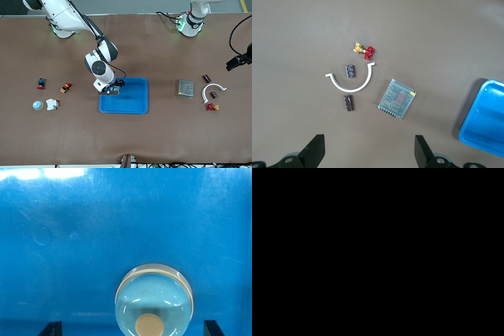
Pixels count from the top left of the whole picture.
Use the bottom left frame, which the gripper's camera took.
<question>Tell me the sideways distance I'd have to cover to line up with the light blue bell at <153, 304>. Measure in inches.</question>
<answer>right by 0.6 inches</answer>
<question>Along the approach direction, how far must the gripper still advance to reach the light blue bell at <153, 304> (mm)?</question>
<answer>approx. 7 millimetres</answer>
